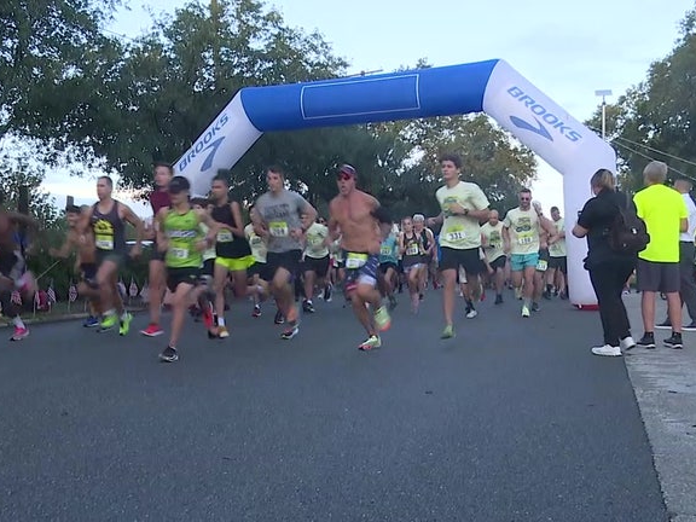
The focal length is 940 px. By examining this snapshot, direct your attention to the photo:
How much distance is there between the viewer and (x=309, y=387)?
22.4 ft

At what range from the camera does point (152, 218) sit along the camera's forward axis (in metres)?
10.7

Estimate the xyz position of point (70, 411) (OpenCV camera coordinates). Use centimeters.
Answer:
(-176, 95, 591)

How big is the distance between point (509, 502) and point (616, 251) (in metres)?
4.96

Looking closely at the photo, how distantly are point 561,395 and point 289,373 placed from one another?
2.21 m

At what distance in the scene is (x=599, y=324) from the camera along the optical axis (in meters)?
12.1

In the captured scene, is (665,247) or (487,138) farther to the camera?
(487,138)

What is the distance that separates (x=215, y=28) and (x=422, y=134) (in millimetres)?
31584

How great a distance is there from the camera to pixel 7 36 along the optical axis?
16245 mm

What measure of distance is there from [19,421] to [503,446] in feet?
9.40

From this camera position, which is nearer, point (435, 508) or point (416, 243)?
point (435, 508)

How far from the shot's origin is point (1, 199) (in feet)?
34.8

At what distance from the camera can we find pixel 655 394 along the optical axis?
21.2 feet

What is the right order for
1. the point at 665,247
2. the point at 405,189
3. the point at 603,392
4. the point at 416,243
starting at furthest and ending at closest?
1. the point at 405,189
2. the point at 416,243
3. the point at 665,247
4. the point at 603,392

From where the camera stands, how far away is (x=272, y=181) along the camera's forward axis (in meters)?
10.9

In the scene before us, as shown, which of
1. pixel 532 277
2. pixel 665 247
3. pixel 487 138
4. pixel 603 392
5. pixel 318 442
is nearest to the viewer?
pixel 318 442

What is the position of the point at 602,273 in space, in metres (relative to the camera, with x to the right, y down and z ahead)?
(2.30, 0.11, 8.65)

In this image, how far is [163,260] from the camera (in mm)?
9573

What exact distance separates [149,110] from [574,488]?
65.5ft

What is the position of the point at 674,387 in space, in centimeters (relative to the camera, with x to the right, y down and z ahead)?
(232, 90, 679)

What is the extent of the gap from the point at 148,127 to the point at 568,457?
730 inches

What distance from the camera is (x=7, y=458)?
4.64 meters

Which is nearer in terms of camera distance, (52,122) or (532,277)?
(532,277)
